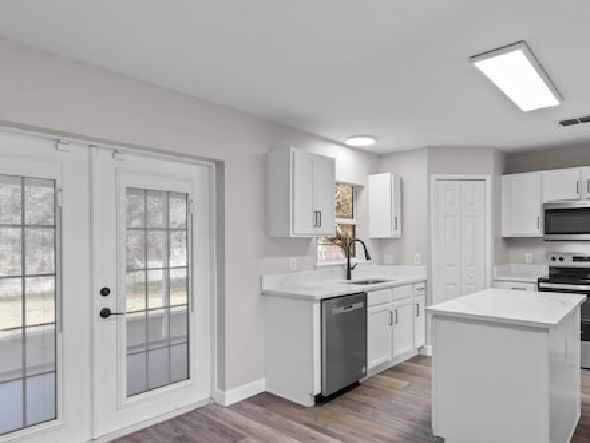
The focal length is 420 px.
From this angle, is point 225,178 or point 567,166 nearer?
point 225,178

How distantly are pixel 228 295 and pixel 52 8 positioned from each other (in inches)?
85.0

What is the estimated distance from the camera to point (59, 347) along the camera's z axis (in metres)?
2.73

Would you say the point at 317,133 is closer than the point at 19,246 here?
No

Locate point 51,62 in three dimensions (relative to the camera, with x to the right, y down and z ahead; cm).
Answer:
(-143, -93, 266)

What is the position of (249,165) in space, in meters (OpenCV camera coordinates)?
(-0.38, -0.48, 3.72)

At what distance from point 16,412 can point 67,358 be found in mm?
379

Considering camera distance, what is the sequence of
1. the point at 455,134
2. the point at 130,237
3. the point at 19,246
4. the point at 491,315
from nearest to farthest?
1. the point at 491,315
2. the point at 19,246
3. the point at 130,237
4. the point at 455,134

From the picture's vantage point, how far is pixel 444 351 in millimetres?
2402

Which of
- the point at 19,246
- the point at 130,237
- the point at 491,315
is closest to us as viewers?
the point at 491,315

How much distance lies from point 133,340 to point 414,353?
3.04 metres

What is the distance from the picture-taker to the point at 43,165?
273cm

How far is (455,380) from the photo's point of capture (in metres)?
2.35

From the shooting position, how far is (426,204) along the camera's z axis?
15.8ft

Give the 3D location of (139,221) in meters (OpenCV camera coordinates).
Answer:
(-1.12, 0.01, 3.15)

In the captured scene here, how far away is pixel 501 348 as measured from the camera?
2.17 meters

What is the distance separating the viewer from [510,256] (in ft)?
16.9

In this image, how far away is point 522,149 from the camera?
492 centimetres

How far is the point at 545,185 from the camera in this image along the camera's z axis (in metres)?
4.64

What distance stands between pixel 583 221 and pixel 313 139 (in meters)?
3.06

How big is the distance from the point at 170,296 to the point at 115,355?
1.84 ft

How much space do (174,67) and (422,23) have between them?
158cm
